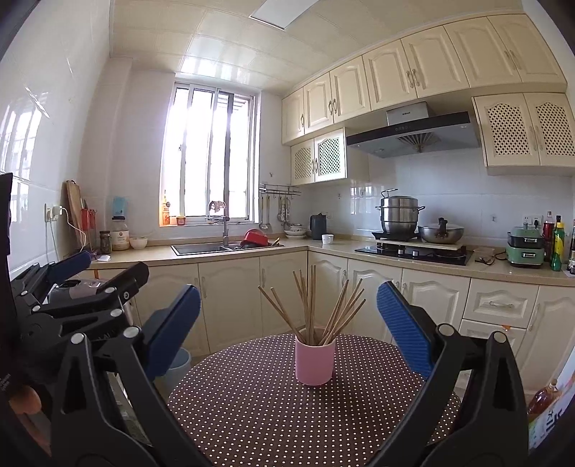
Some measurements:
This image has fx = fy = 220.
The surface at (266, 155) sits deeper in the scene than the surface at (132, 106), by 2.8 feet.
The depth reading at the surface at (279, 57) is 4.9 feet.
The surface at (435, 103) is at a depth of 3.4 feet.
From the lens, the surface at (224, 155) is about 6.6 feet away.
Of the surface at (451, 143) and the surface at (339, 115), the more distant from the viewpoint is the surface at (339, 115).
